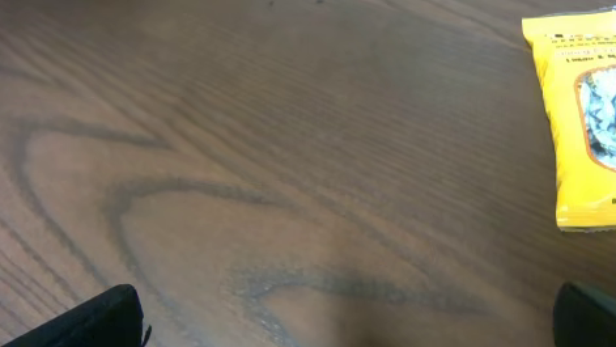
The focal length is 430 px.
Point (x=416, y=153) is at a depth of 0.238 meters.
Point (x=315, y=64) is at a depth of 0.287 meters.
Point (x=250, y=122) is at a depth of 0.265 meters.
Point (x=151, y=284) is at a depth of 0.215 meters.
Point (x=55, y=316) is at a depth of 0.213 meters.
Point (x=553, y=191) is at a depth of 0.215 meters.
